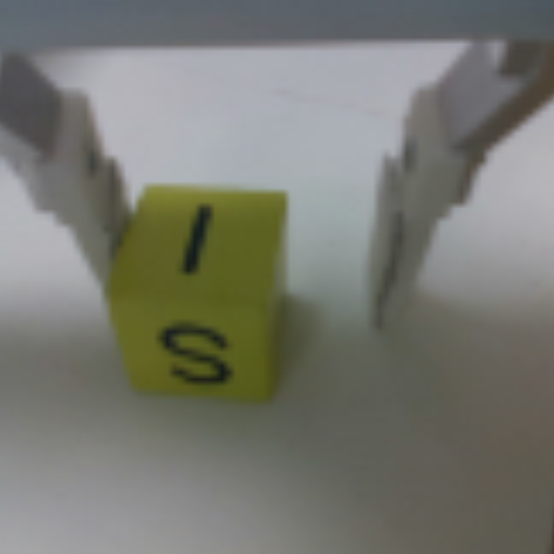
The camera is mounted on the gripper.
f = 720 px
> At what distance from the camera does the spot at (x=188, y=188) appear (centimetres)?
16.7
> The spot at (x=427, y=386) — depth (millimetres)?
172
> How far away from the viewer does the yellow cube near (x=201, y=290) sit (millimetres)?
144
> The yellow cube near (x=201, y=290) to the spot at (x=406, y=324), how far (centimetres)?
6.3
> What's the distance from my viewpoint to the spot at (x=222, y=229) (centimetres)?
15.2
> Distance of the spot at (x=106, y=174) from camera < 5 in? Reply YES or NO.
NO
